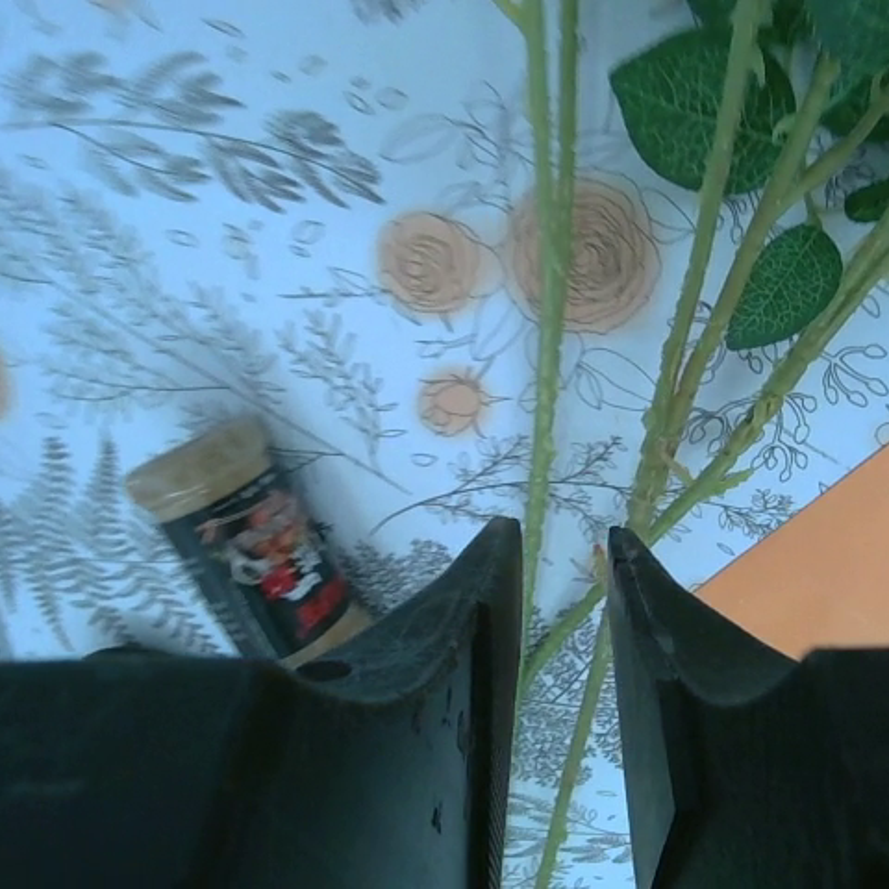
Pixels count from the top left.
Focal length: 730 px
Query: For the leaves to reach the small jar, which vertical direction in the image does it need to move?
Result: down
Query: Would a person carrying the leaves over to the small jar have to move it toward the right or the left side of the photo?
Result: left
